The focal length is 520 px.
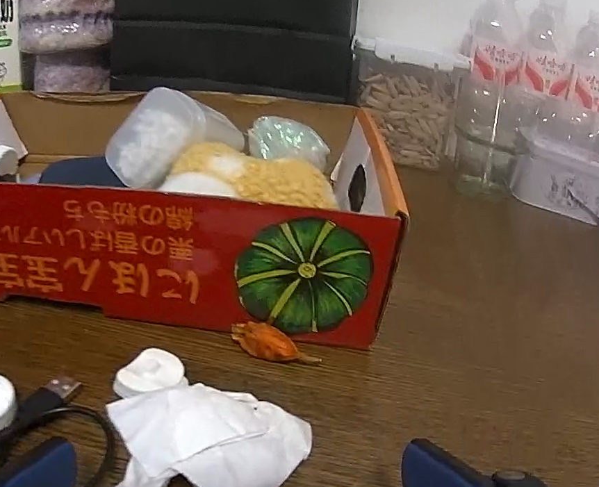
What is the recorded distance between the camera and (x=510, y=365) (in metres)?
0.250

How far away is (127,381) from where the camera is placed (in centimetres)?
19.3

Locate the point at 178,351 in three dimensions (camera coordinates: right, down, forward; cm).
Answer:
(-5.4, 4.9, 22.6)

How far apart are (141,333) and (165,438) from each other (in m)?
0.101

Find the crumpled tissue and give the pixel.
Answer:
(214, 444)

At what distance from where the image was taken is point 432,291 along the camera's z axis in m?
0.305

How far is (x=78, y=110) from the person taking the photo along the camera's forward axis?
0.417m

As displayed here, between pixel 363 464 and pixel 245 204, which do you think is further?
pixel 245 204

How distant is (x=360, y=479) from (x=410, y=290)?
0.474 ft

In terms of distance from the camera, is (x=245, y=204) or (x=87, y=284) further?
(x=87, y=284)

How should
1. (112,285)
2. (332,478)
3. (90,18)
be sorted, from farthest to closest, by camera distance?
(90,18), (112,285), (332,478)

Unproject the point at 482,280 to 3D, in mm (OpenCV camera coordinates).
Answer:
(122, 21, 328)

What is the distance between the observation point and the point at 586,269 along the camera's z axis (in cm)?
37.5

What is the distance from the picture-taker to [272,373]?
0.727ft

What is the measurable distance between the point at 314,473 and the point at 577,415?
0.142 m

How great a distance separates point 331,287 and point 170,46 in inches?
15.52

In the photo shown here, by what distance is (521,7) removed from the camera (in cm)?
51.8

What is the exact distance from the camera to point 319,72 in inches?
19.55
